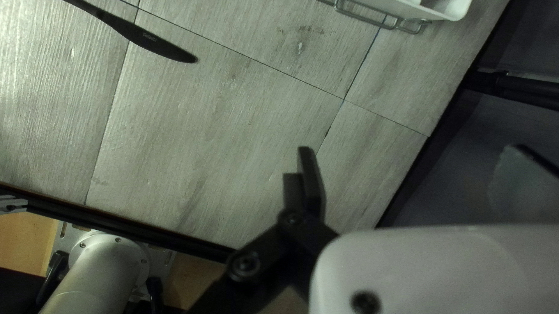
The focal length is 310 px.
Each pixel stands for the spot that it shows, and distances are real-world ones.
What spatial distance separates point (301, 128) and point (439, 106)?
0.721ft

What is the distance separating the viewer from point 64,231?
1.634 feet

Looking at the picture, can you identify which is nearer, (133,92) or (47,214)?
(133,92)

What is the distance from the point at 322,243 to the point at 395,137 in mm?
445

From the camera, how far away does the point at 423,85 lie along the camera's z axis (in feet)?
1.559

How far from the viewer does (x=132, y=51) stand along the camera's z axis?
1.370ft

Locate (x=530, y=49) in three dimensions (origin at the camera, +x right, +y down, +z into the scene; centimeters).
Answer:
(38.4, -15.8, 47.1)

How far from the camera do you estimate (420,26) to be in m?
0.442

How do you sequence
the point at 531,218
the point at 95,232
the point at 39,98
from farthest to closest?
the point at 95,232, the point at 39,98, the point at 531,218

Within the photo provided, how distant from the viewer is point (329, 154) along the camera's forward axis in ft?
1.642

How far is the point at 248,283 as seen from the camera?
0.095m

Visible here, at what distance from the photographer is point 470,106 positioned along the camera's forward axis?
563 mm

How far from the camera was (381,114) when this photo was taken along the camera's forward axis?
0.486 meters

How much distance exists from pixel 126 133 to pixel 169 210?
13.7 centimetres

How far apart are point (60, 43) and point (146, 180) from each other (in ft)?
0.707

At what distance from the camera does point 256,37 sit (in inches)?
16.83

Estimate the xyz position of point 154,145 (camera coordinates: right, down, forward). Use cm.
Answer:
(-17.9, -1.4, 46.6)

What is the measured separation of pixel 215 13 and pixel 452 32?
33.7 centimetres

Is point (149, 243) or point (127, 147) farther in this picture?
point (149, 243)

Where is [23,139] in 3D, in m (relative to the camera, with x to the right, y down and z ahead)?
(-0.356, -0.022, 0.443)

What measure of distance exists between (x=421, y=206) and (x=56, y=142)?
1.986 feet

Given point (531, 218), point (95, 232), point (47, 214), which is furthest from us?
point (95, 232)

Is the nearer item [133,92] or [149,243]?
[133,92]
